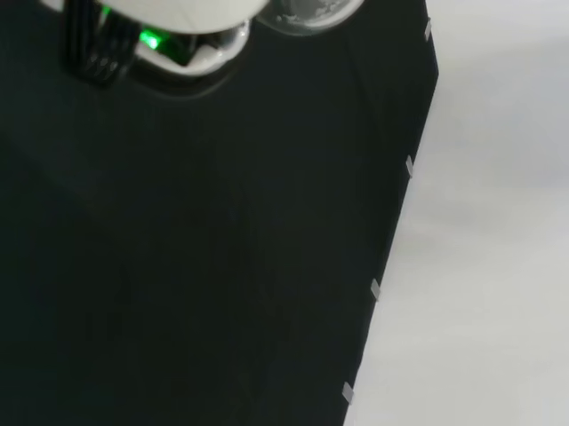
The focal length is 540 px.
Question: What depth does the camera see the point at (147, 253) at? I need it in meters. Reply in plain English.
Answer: From where the picture was taken, the point at (147, 253) is about 0.404 metres away.

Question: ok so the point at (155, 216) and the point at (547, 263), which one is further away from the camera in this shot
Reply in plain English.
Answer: In terms of distance to the camera, between the point at (155, 216) and the point at (547, 263) the larger belongs to the point at (547, 263).

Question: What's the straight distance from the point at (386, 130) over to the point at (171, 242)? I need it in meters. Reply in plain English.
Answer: The 3D distance between the point at (386, 130) and the point at (171, 242) comes to 0.523 metres.

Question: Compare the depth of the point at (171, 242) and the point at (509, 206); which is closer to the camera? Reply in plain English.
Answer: Of the point at (171, 242) and the point at (509, 206), the lower depth value goes to the point at (171, 242).

